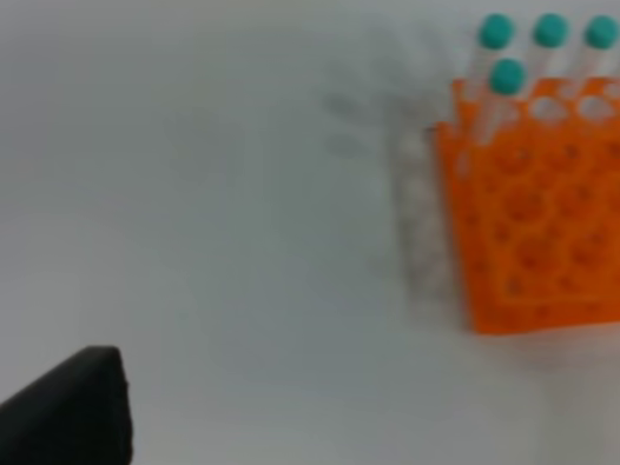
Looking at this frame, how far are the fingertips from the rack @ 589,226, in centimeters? 36.9 cm
